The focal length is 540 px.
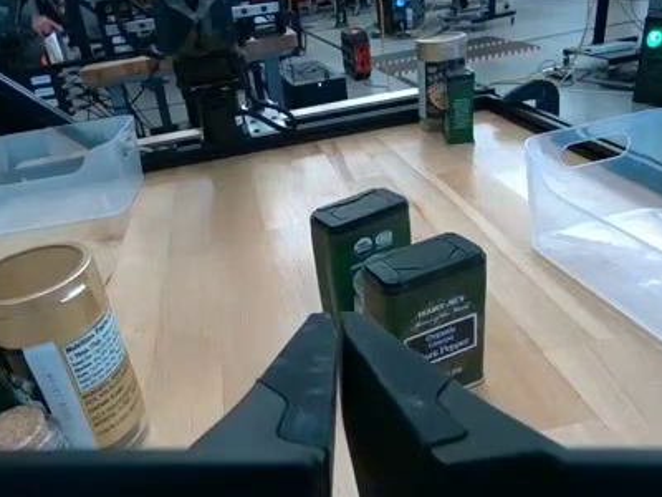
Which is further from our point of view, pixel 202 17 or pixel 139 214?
pixel 139 214

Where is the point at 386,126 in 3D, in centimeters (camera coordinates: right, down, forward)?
(7.6, -17.1, 76.6)

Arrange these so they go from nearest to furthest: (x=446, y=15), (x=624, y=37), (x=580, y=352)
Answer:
1. (x=580, y=352)
2. (x=624, y=37)
3. (x=446, y=15)

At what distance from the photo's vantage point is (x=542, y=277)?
395 mm

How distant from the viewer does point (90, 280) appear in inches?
9.52

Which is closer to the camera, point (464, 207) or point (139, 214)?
point (464, 207)

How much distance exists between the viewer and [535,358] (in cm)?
32.2

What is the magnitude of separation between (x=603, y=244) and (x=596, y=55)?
4.079m

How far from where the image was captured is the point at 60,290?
0.226 meters

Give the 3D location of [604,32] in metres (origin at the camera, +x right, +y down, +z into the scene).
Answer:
(2.005, -1.593, 4.149)

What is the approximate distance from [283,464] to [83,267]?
9.23 inches

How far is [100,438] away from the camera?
258 millimetres

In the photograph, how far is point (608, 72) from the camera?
380.8 centimetres

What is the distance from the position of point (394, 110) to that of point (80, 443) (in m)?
0.636

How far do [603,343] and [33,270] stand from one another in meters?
0.318

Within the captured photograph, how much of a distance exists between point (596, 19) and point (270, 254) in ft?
14.574

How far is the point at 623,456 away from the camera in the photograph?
36mm

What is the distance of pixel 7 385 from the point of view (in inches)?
9.19

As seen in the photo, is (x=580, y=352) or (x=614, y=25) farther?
(x=614, y=25)

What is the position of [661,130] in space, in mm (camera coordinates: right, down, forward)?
(265, -96, 458)

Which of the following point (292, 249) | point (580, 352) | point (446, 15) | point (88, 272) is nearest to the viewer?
point (88, 272)

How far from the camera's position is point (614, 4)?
4.366 m

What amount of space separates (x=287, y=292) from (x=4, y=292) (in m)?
0.209
